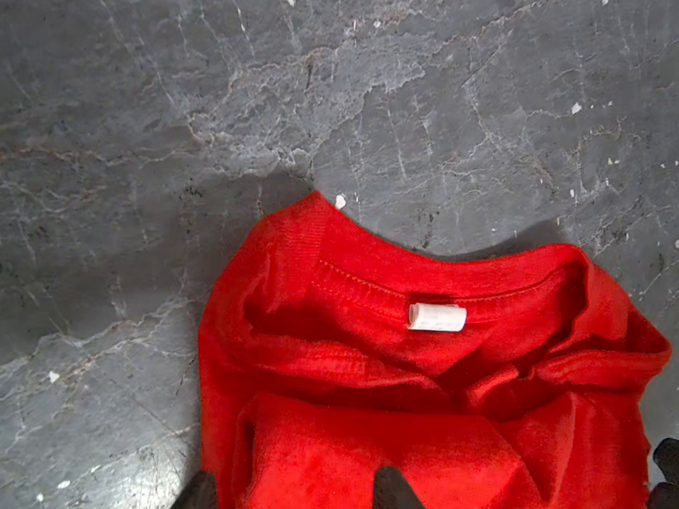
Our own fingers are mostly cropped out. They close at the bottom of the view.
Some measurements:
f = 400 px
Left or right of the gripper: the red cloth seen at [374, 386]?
The answer is right.

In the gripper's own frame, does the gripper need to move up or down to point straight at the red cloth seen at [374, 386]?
Move the gripper down.

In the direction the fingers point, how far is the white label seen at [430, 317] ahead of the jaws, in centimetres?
Something like 8 centimetres.

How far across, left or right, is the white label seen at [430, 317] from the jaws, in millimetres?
My estimate is 57 millimetres right.

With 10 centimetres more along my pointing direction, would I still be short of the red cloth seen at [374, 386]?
no

